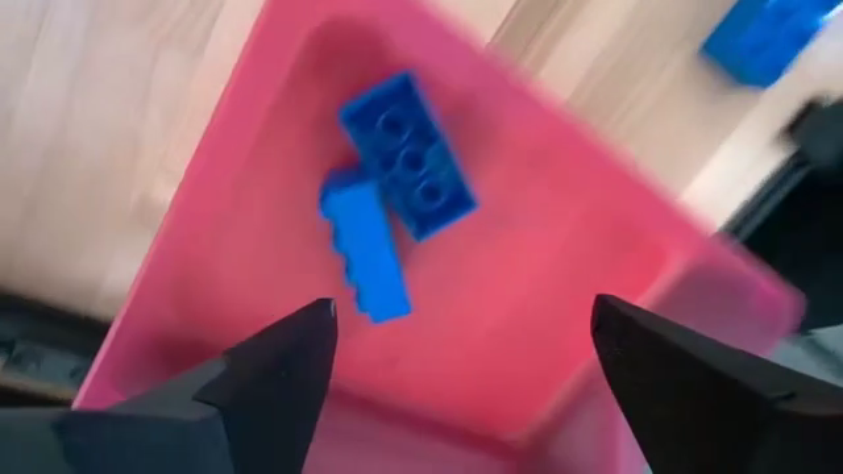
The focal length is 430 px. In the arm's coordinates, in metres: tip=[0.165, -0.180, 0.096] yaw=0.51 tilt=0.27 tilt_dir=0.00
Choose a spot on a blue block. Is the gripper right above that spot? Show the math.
Blue block: at (397, 136)
Going straight down, the gripper lands at: (404, 202)
Error right in the picture ~ -0.003 m
Error up in the picture ~ 0.028 m
Picture right, in the arm's axes = (cos(yaw), sin(yaw)) = (cos(0.51), sin(0.51)) = (0.873, 0.488)
Picture up, in the arm's axes = (-sin(yaw), cos(yaw)) = (-0.488, 0.873)
Move = error right * picture right + error up * picture up = -0.003 * (0.873, 0.488) + 0.028 * (-0.488, 0.873) = (-0.016, 0.023) m
Goal = tip + move = (0.165, -0.180) + (-0.016, 0.023) = (0.149, -0.157) m
Distance to move = sqrt((-0.016)**2 + 0.023**2) = 0.028 m
Lined up (within 0.02 m)? 0.028 >= 0.02, so no
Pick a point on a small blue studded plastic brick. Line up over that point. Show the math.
Small blue studded plastic brick: at (768, 28)
Going straight down, the gripper lands at: (404, 202)
Error right in the picture ~ 0.166 m
Error up in the picture ~ 0.064 m
Picture right, in the arm's axes = (cos(yaw), sin(yaw)) = (cos(0.51), sin(0.51)) = (0.873, 0.488)
Picture up, in the arm's axes = (-sin(yaw), cos(yaw)) = (-0.488, 0.873)
Move = error right * picture right + error up * picture up = 0.166 * (0.873, 0.488) + 0.064 * (-0.488, 0.873) = (0.114, 0.137) m
Goal = tip + move = (0.165, -0.180) + (0.114, 0.137) = (0.279, -0.043) m
Distance to move = sqrt(0.114**2 + 0.137**2) = 0.178 m
Lined up before the move (within 0.02 m)? 0.178 >= 0.02, so no
